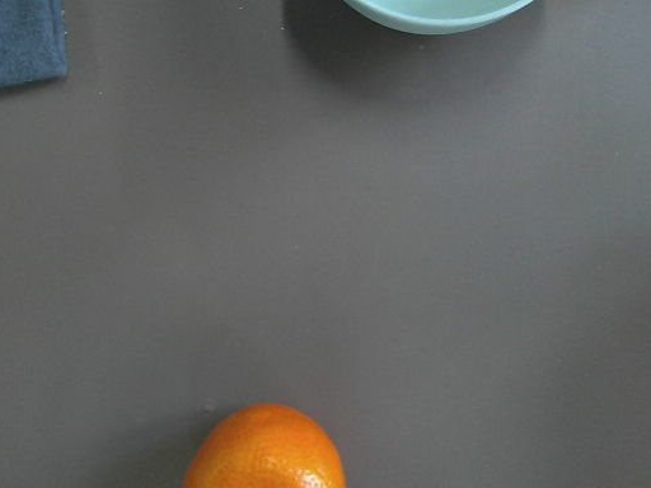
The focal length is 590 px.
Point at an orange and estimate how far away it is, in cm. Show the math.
Pixel: (267, 444)
Endpoints: (202, 446), (333, 446)
Span in the image = 333 - 202 = 131 px
Real span ~ 5.8 cm
Distance from the camera = focal length * real span / span in the image = 590 * 5.8 / 131 = 26.1 cm
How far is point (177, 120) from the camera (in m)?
0.309
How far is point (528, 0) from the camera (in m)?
0.249
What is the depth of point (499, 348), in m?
0.289
